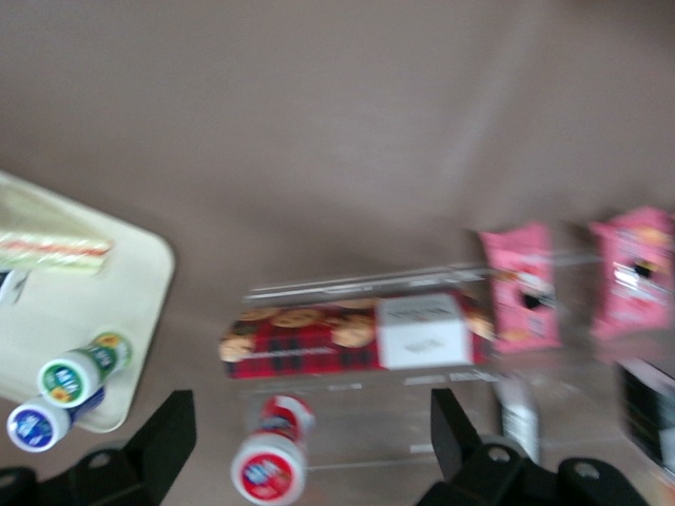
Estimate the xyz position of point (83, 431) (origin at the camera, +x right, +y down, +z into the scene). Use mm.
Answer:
(-336, 232, 523)

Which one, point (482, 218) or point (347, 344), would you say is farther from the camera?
point (482, 218)

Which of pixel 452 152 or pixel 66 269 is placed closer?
pixel 452 152

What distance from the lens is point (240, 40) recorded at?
1.430 feet

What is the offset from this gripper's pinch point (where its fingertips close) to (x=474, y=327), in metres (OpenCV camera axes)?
(0.124, 0.011, 0.198)

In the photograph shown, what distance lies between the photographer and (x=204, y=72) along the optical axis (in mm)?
443

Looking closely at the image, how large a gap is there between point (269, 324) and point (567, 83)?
0.40 metres

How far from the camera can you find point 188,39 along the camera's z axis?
0.44 metres

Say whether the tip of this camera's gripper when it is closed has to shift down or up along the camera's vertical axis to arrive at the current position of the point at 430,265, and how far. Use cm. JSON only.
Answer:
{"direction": "up", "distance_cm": 4.0}

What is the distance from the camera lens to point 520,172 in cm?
43.9

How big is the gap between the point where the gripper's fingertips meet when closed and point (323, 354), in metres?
0.21

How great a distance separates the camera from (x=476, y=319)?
1.164 ft

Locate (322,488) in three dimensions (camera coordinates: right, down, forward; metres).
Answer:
(-0.025, 0.298, 0.512)

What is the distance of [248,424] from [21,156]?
1.372 ft

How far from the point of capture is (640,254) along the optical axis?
1.250 feet

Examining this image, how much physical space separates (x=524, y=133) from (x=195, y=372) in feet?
1.55

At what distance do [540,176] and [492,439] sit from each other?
400 mm

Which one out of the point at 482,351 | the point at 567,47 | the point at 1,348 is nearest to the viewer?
the point at 482,351

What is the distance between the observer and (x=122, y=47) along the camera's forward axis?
0.45 m

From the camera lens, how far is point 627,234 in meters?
0.38

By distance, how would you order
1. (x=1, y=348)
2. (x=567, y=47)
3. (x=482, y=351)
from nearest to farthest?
(x=482, y=351)
(x=567, y=47)
(x=1, y=348)

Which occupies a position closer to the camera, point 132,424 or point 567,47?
point 567,47

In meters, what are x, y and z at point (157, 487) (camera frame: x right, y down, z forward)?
(-0.051, 0.064, 0.110)

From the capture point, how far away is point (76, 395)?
426 mm

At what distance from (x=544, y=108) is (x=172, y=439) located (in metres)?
0.46

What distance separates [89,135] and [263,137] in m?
0.20

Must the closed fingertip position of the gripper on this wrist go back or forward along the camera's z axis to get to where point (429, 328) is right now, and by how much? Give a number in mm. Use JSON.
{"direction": "forward", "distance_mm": 201}
